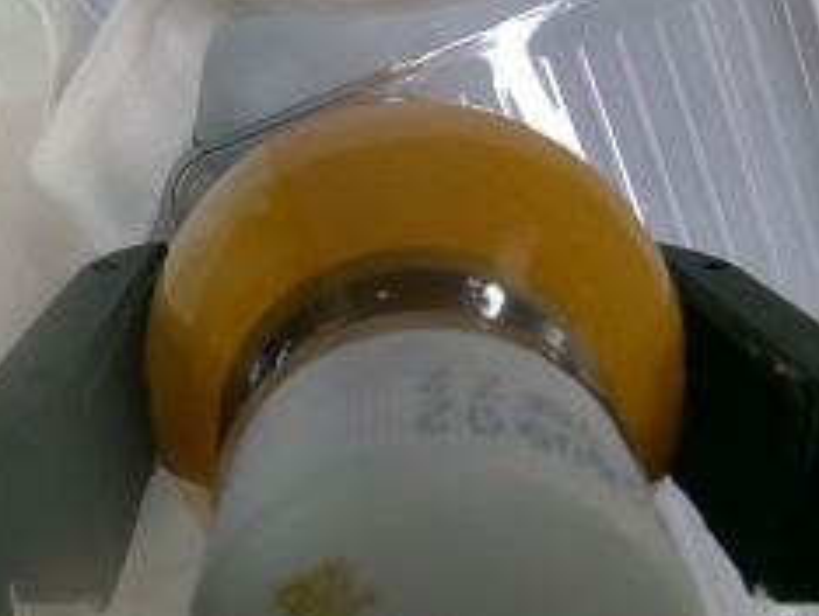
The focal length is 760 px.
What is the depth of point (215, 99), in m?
0.207
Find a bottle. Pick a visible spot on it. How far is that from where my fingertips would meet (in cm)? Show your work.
Where the fingertips would meet: pixel (391, 292), depth ~ 11.2 cm
Bottle: pixel (418, 323), depth ~ 6.8 cm
Ahead = object depth - fingertip depth = 6.8 - 11.2 = -4.4 cm
Right of the fingertips ~ -0.1 cm
Down from the fingertips ~ 0.0 cm
Straight-line distance = sqrt(ahead**2 + right**2 + down**2) = sqrt((-4.4)**2 + (-0.1)**2 + 0.0**2) = 4.4 cm
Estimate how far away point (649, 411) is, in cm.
8.2
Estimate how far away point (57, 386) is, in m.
0.074
